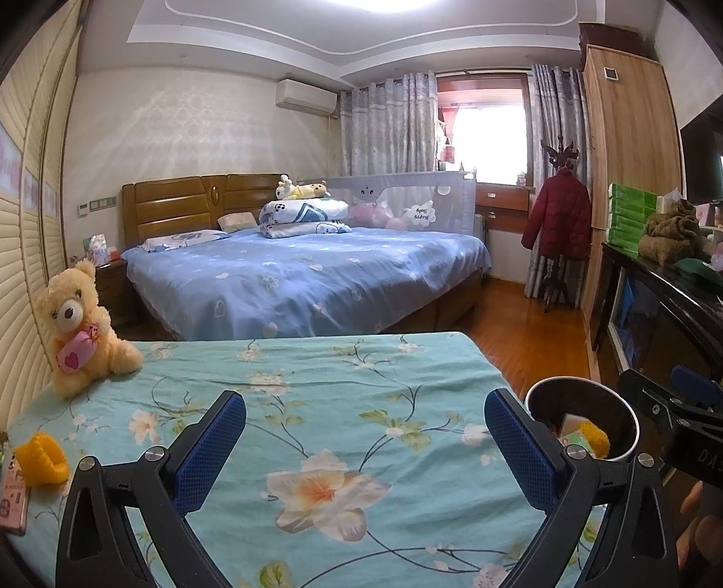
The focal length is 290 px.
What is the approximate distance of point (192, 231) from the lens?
2.11 meters

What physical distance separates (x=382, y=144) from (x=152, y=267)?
2.58 meters

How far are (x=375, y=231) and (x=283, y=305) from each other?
5.212 ft

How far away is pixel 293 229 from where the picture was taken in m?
1.82

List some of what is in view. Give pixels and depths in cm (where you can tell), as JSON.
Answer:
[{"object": "pink packet", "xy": [13, 496]}, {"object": "blue bed", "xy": [306, 278], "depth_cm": 73.3}, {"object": "teddy bear", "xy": [81, 325]}, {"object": "table", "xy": [315, 377], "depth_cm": 40.4}, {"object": "dark cabinet", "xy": [667, 306]}]

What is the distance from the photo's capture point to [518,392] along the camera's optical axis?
1.06 m

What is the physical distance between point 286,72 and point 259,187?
1.29 metres

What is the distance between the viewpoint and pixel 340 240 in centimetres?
158.0

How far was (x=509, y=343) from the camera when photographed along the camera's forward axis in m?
1.48

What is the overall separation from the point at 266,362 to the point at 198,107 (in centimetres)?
265.2

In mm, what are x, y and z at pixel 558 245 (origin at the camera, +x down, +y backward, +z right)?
(-383, -1799, 1469)

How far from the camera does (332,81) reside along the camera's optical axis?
103.24 inches

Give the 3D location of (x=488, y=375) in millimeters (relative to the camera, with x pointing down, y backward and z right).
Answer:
(118, -386, 187)

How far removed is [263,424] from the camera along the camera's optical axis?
0.31 metres

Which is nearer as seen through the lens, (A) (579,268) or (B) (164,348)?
(B) (164,348)

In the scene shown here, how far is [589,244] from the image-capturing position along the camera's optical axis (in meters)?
1.66

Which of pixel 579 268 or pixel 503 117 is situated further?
pixel 503 117

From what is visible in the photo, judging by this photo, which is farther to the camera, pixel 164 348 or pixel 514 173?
pixel 514 173
